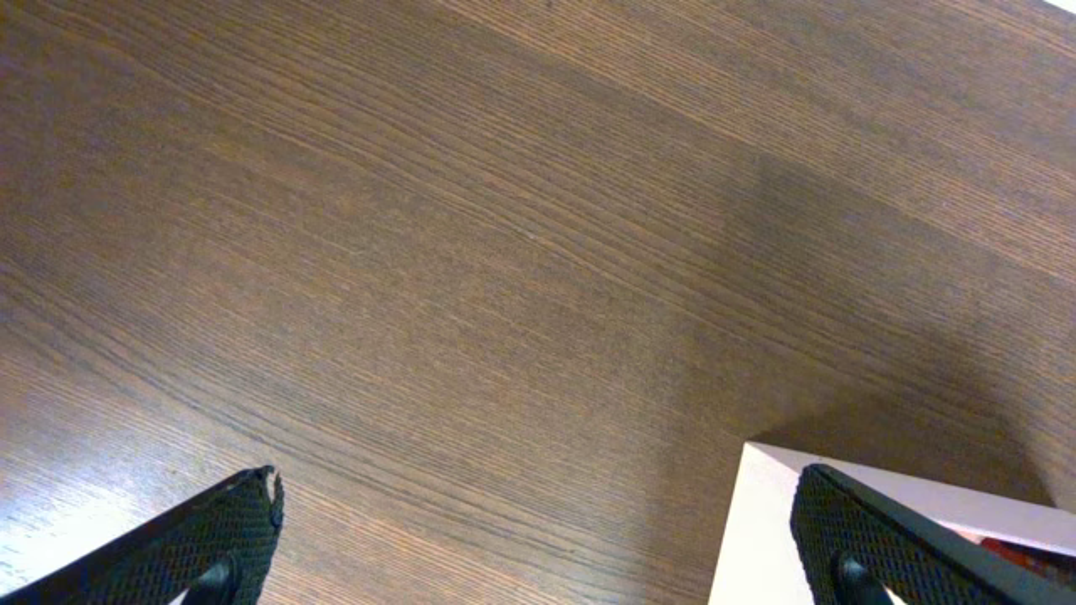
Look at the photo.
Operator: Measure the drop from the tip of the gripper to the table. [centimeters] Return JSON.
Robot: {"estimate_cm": 21.5}
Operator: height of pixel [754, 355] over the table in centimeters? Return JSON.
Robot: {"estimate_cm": 0.0}
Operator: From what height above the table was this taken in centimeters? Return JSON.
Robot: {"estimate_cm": 31.1}
